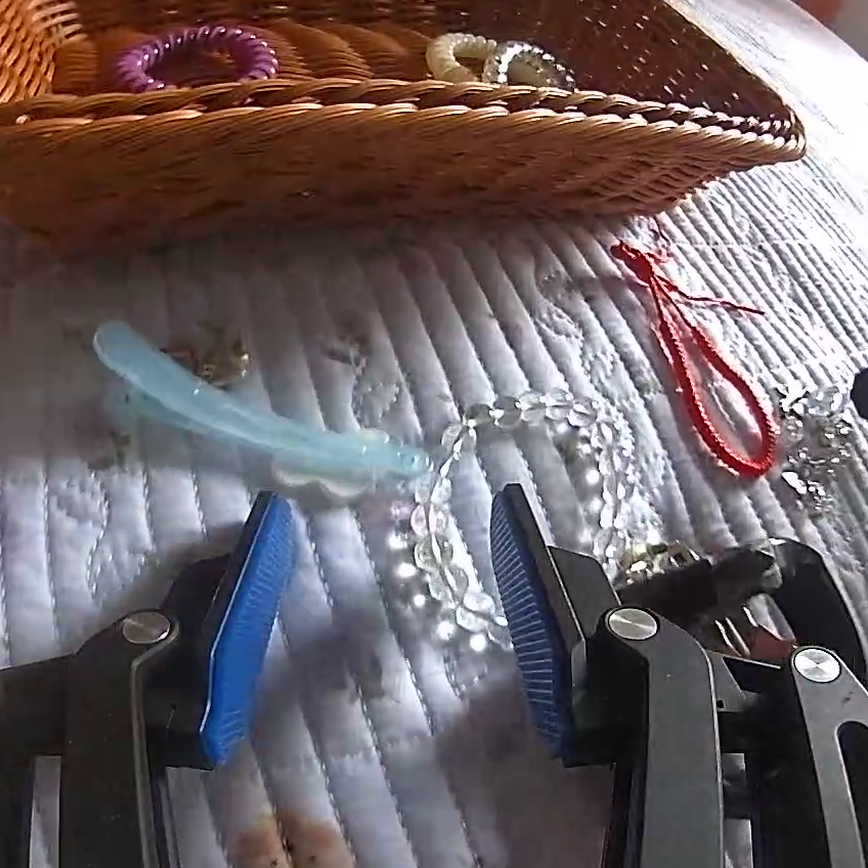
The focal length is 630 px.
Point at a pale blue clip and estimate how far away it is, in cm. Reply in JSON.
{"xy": [154, 388], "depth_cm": 12.4}
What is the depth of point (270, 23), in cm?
24.3
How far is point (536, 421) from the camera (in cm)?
15.8
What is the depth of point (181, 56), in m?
0.19
